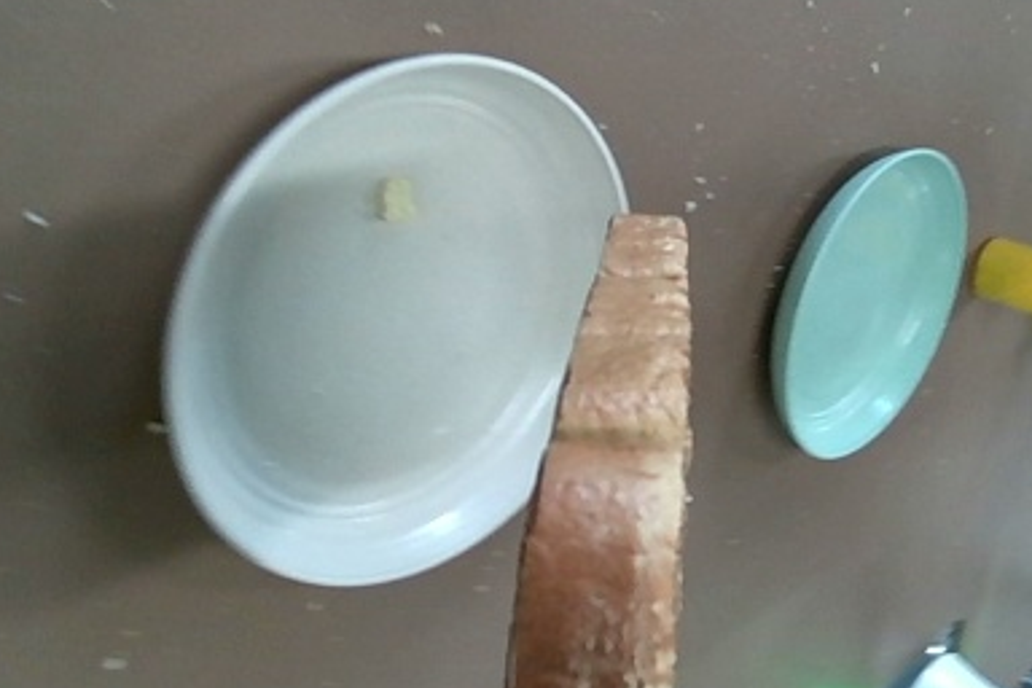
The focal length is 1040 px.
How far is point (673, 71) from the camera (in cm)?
45.6
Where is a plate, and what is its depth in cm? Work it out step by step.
Pixel: (366, 364)
Opposite edges: (292, 577), (464, 54)
Apparent size = √((464 - 292)² + (577 - 54)²) = 551 px
Real size ≈ 18.9 cm
Distance = focal length · real size / apparent size = 1040 · 18.9 / 551 = 35.7 cm
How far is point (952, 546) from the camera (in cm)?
99.1
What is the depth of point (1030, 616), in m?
1.341
